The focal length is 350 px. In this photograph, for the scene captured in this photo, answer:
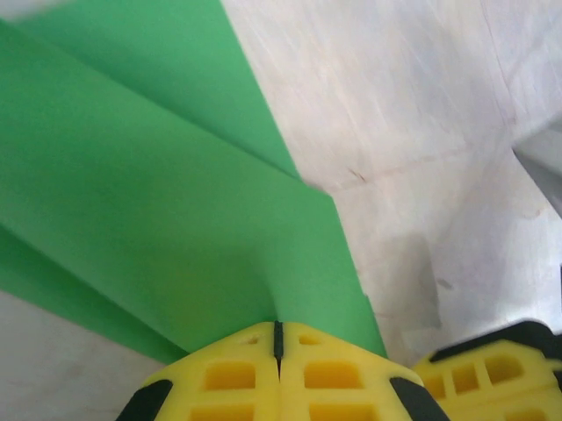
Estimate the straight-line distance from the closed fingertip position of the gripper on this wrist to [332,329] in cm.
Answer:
2.0

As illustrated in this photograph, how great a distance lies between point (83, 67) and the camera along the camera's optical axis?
64mm

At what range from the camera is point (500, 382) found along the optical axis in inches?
4.38

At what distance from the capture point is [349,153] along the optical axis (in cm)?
10.4

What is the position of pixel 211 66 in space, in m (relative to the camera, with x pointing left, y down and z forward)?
(0.015, -0.033, 0.079)

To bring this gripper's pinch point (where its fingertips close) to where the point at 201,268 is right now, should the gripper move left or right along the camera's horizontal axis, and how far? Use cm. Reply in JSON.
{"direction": "left", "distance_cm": 1.7}

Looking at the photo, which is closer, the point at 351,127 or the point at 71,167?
the point at 71,167

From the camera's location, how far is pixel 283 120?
0.09 metres

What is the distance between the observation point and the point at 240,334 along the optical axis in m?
0.08

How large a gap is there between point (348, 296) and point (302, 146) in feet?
0.16

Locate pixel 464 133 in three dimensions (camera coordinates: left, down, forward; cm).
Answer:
(-7.3, -3.0, 13.3)

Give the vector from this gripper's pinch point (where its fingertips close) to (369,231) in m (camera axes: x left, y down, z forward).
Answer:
(-0.029, -0.029, 0.019)

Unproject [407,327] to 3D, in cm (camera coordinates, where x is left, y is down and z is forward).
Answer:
(-4.9, 4.3, 12.7)

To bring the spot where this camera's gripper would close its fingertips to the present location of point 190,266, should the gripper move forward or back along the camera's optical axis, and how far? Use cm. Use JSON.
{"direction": "back", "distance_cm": 1.7}

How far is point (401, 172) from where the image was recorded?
117mm

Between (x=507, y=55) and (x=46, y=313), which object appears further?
(x=507, y=55)

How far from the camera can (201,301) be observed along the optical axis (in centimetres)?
7.8

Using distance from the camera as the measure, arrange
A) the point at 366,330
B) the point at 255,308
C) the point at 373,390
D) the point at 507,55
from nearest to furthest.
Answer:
the point at 373,390 < the point at 255,308 < the point at 366,330 < the point at 507,55

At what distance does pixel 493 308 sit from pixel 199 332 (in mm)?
145

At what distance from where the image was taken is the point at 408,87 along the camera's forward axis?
0.11 m

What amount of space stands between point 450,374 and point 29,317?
0.395 ft

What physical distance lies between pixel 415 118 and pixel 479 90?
4.1cm

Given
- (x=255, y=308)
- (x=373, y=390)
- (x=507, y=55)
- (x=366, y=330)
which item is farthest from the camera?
(x=507, y=55)

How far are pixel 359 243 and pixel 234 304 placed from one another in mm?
47

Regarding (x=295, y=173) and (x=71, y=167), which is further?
(x=295, y=173)

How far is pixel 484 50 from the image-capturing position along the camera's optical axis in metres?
0.14

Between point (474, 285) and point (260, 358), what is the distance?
0.391ft
